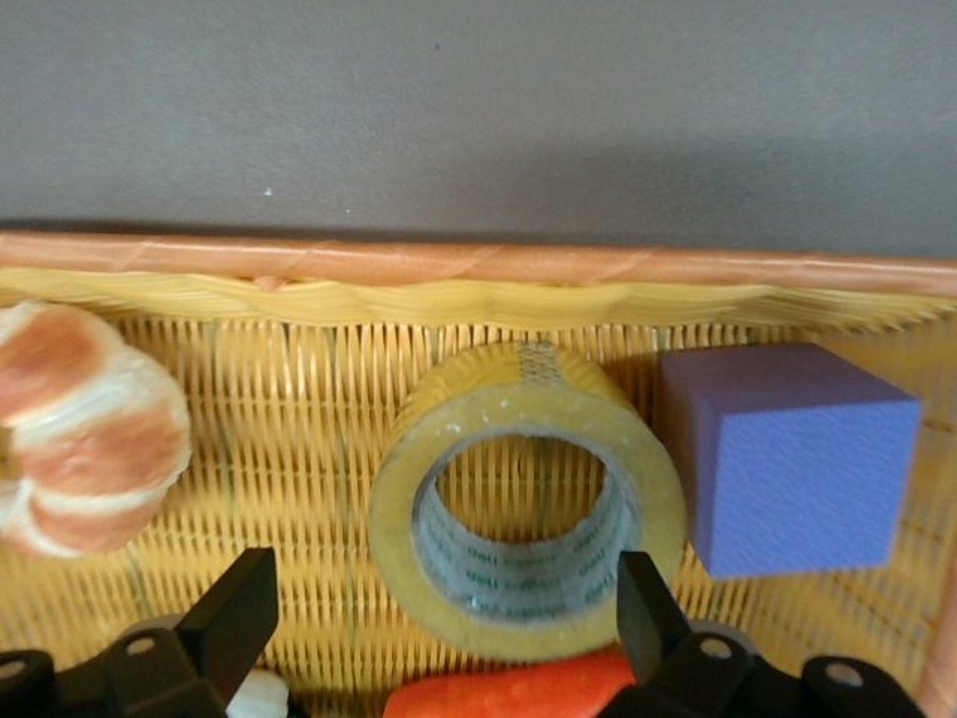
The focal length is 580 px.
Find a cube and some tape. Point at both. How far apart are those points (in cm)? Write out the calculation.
Cube: at (787, 455), depth ≈ 17.6 cm
Tape: at (522, 501), depth ≈ 25.5 cm
Gap across the image ≈ 8.2 cm
Depth gap = 25.5 − 17.6 = 7.9 cm
Straight-line distance = √(gap across the image² + depth gap²) = √(8.2² + 7.9²) = 11.4 cm
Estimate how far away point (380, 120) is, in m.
0.21
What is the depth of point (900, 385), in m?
0.20
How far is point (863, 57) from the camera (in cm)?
20.4
